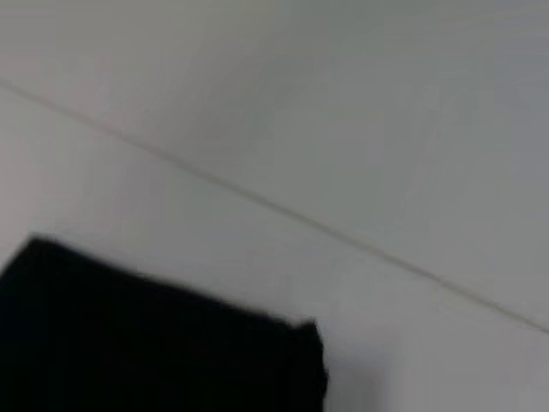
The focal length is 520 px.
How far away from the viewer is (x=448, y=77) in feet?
1.818

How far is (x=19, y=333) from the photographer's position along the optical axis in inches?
14.19

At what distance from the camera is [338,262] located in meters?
0.411

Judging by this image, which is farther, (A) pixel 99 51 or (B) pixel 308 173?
(A) pixel 99 51

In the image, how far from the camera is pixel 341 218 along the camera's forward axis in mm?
437

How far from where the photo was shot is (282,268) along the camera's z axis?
0.405m

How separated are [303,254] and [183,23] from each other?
1.107 ft

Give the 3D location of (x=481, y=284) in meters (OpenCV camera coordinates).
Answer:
(0.155, 0.059, 0.403)

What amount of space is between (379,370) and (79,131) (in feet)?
1.113

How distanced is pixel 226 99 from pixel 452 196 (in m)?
0.236

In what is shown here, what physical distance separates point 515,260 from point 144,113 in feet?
1.171

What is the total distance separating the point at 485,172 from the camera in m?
0.473

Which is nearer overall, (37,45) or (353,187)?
(353,187)

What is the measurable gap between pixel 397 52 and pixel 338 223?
0.815 feet

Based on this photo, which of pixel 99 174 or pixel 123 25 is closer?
pixel 99 174

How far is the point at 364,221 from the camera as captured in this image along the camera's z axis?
1.428 feet

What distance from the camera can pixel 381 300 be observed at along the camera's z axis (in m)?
0.392

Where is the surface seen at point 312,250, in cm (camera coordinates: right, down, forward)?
(2.6, 3.4, 41.6)

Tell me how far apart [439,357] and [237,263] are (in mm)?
163

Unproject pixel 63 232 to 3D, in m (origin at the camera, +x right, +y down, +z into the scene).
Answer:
(-0.172, 0.020, 0.417)

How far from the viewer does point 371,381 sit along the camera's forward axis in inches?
13.97
